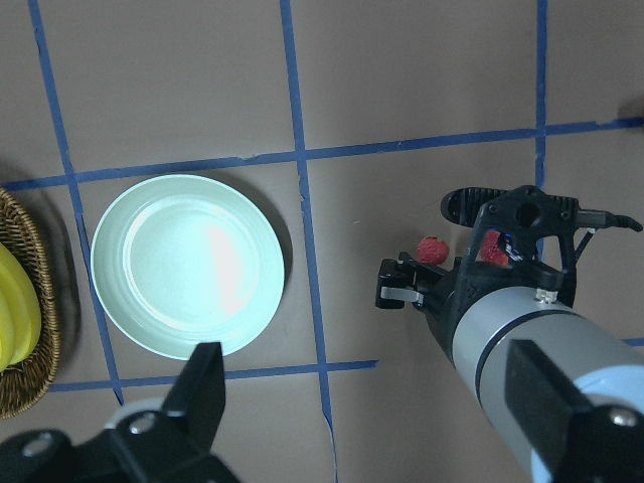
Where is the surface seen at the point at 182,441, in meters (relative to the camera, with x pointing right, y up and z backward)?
(-0.030, -0.041, -0.096)

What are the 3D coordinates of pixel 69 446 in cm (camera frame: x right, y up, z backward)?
(-5.4, -4.3, -9.8)

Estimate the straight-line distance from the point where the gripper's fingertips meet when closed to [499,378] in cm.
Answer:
11.2

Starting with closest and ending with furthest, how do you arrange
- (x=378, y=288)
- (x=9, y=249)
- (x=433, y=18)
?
(x=378, y=288) → (x=433, y=18) → (x=9, y=249)

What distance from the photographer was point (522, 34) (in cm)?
44.5

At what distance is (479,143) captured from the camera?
46.8 cm

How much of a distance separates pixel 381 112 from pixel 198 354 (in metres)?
0.375

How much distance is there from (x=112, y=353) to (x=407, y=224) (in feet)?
1.169

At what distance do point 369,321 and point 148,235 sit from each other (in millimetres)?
251

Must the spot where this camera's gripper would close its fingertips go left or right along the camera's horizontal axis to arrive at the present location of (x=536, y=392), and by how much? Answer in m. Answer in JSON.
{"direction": "right", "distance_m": 0.043}

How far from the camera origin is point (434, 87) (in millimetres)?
457

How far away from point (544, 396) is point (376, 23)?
40.7cm

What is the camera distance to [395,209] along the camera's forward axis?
1.590ft

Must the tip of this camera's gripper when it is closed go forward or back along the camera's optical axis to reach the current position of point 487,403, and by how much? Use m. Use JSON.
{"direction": "forward", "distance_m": 0.088}

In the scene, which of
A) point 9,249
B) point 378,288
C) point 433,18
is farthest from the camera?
point 9,249

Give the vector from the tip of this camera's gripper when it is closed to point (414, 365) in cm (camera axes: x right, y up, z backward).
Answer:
(8.2, -10.2, -36.6)

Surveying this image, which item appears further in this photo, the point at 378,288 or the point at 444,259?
the point at 444,259

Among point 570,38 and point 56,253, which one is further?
point 56,253

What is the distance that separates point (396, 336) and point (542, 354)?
0.393m

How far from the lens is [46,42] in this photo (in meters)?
0.453

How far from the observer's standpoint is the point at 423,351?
52.1cm

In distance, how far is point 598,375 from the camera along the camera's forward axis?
0.176 meters

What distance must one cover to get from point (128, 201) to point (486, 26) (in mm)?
387

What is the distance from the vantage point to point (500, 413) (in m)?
0.233

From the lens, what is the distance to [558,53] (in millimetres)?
448

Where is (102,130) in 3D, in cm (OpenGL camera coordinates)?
(-22.8, 10.9, -47.1)
